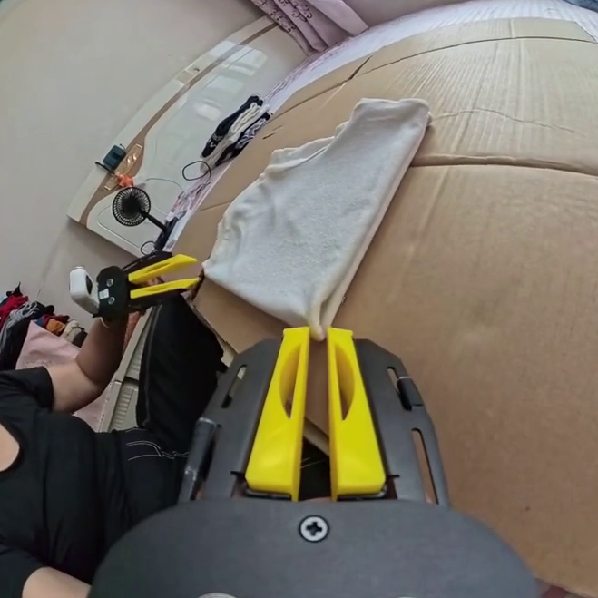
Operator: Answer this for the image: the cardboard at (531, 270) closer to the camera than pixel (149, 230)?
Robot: yes
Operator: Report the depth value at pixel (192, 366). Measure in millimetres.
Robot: It's about 721 mm away.
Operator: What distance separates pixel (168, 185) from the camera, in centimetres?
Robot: Its depth is about 149.7 cm.
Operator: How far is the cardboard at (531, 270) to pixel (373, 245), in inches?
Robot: Just about 5.9 in.
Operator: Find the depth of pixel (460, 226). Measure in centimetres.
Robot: 18.9 cm from the camera.
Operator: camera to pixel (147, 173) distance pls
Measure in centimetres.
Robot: Around 142.2 cm.
